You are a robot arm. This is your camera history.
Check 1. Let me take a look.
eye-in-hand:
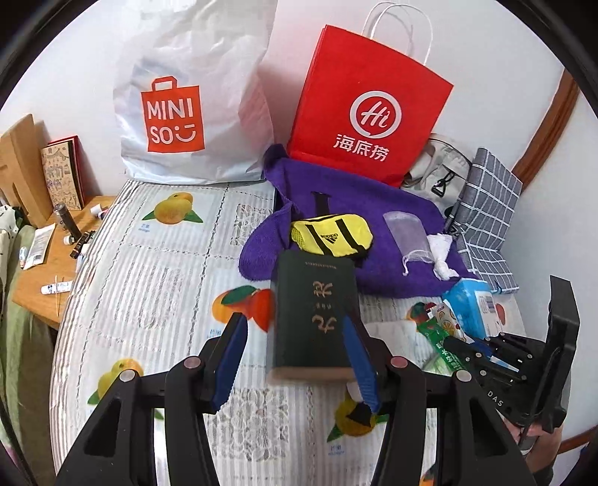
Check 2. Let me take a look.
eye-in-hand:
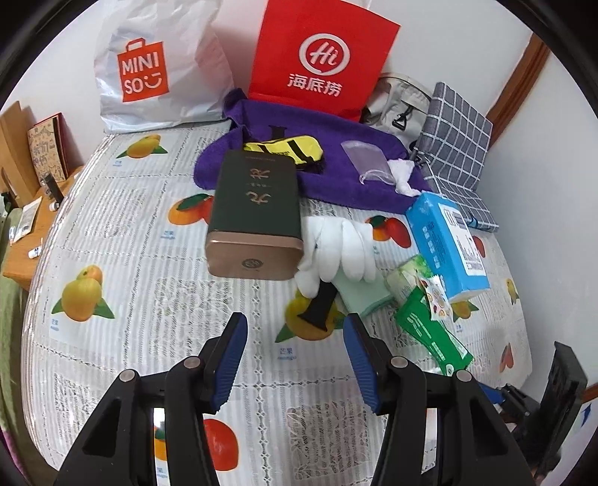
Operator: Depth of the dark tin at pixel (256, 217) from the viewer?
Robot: That's 182 millimeters.
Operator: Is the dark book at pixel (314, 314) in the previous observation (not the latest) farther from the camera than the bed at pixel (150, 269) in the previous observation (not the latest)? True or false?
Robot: false
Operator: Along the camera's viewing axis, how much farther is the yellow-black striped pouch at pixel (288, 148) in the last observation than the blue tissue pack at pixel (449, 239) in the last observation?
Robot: 56 millimeters more distance.
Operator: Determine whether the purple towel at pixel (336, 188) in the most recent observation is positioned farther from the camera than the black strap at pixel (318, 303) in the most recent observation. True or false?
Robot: true
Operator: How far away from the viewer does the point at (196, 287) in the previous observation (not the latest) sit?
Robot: About 238 millimeters from the camera.
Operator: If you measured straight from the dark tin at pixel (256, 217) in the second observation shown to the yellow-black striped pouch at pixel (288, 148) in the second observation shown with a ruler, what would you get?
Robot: I'd say 181 millimeters.
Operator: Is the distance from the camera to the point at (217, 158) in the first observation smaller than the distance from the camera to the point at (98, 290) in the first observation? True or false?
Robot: false
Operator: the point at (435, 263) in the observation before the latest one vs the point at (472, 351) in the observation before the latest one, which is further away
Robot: The point at (435, 263) in the observation before the latest one, by depth.
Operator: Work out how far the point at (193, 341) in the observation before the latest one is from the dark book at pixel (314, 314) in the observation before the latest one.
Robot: They're about 126 millimeters apart.
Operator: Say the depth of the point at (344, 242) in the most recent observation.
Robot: About 232 millimeters.
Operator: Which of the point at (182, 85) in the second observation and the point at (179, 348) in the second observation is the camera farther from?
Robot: the point at (182, 85) in the second observation
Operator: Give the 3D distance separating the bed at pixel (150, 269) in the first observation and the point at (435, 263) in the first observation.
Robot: Close to 426 millimeters.
